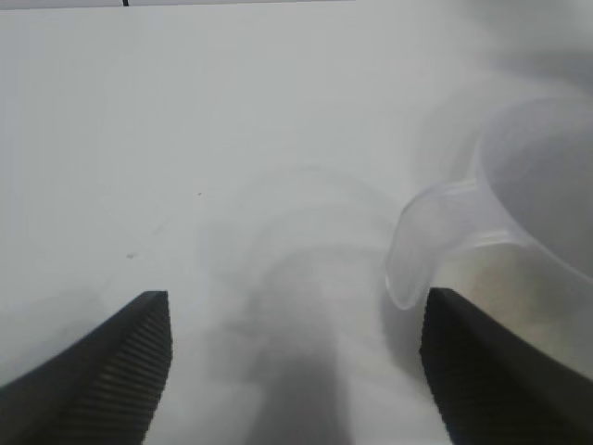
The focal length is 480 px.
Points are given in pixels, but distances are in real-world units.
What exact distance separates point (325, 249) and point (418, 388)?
0.066 meters

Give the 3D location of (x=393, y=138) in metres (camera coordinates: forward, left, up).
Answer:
(0.255, -0.048, 0.037)

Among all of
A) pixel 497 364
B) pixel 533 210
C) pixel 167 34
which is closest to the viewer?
pixel 497 364

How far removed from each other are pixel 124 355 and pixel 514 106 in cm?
25.9

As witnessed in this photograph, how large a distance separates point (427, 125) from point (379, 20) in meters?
0.113

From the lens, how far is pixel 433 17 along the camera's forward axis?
34.7 centimetres

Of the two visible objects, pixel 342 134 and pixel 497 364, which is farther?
pixel 342 134

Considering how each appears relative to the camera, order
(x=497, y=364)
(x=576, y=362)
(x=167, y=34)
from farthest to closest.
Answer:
(x=167, y=34) > (x=576, y=362) > (x=497, y=364)

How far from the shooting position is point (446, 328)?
10.8 centimetres

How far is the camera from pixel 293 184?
0.227 meters

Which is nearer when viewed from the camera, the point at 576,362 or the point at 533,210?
the point at 576,362

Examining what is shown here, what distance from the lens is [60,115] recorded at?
0.805 ft

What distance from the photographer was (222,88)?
0.890ft

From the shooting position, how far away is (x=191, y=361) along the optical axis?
0.169 m

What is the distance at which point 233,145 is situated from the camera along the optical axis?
241 mm

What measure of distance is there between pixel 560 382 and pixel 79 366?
0.263 ft

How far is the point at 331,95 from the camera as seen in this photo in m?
0.276

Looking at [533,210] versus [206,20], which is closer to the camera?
[533,210]

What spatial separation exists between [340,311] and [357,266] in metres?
0.023

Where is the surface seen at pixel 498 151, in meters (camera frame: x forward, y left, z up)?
(0.252, -0.102, 0.030)

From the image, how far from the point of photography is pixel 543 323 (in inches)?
7.31

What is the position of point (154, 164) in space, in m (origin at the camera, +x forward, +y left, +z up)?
(0.228, 0.071, 0.021)

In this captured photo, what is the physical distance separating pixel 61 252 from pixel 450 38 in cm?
27.3
